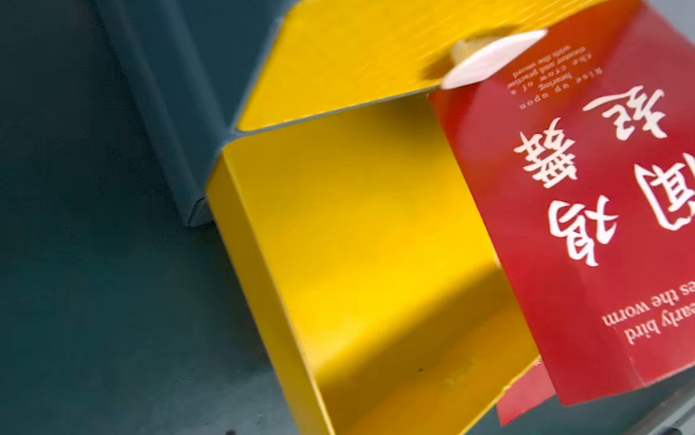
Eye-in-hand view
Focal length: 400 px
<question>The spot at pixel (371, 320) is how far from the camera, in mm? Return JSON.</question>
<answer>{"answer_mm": 239}</answer>
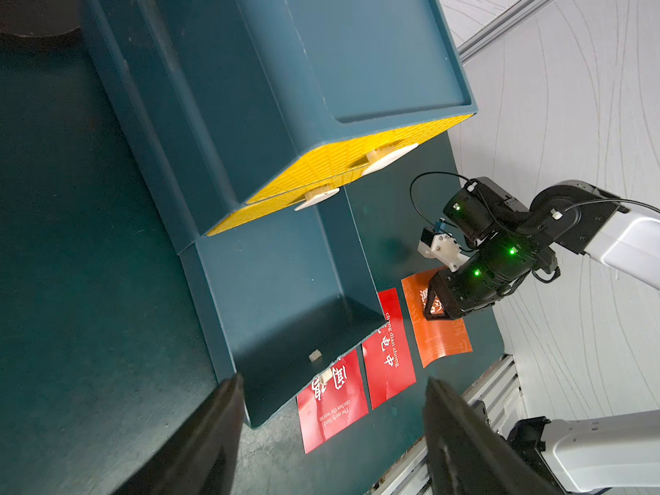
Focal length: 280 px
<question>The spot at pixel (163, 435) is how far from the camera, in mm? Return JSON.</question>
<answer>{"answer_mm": 234}</answer>
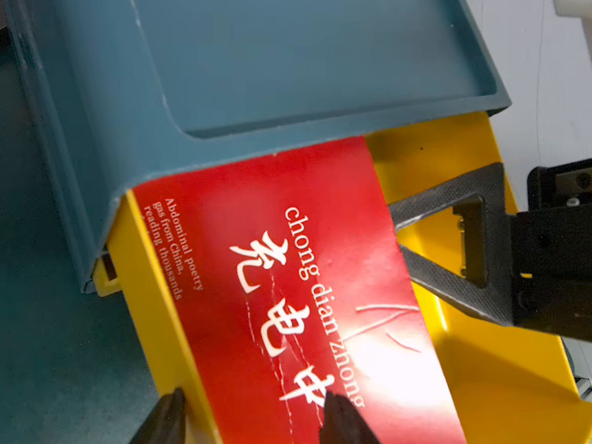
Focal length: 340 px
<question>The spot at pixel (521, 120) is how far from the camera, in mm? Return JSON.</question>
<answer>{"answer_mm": 669}</answer>
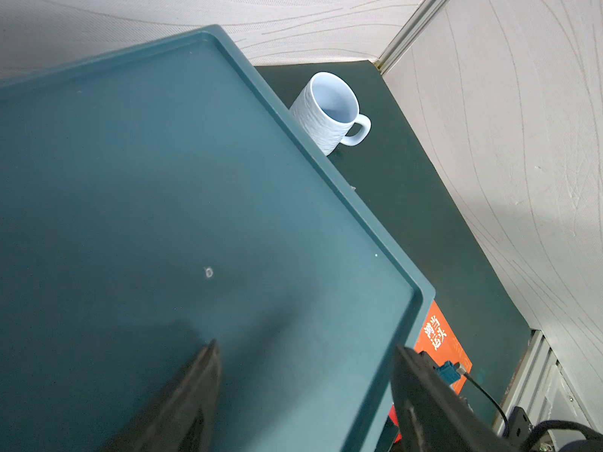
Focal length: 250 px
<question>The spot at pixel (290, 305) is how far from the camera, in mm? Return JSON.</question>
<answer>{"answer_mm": 119}</answer>
